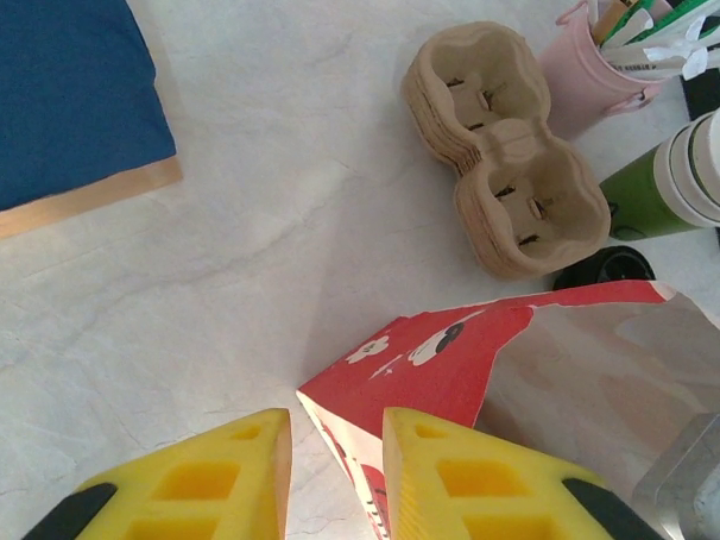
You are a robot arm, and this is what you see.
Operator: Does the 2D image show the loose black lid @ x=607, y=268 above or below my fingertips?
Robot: above
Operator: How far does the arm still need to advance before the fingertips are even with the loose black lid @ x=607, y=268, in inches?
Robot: 11.7 in
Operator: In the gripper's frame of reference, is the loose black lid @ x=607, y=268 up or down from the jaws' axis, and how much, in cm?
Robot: 11.8 cm down
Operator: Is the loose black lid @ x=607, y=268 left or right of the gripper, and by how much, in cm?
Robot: 24.4 cm right
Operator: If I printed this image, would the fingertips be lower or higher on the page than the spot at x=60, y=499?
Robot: higher
